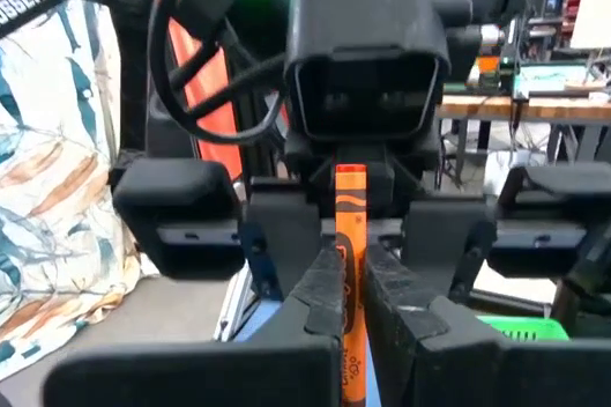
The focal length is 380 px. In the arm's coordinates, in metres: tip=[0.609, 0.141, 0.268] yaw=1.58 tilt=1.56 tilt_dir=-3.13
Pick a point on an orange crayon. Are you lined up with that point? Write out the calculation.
Orange crayon: pixel (351, 177)
Where the gripper would land if it went straight down: (352, 270)
Gap right in the image ≈ 0.000 m
Gap up in the image ≈ 0.005 m
Image right, in the arm's axes = (cos(yaw), sin(yaw)) = (cos(1.58), sin(1.58)) = (-0.009, 1.000)
Image up, in the arm's axes = (-sin(yaw), cos(yaw)) = (-1.000, -0.009)
Move = gap right × image right + gap up × image up = 0.000 × (-0.009, 1.000) + 0.005 × (-1.000, -0.009) = (-0.005, 0.000) m
New position = tip + move = (0.609, 0.141) + (-0.005, 0.000) = (0.604, 0.141) m
Length of the move = √((-0.005)² + 0.000²) = 0.005 m
Lined up (within 0.02 m)? 0.005 < 0.02, so yes
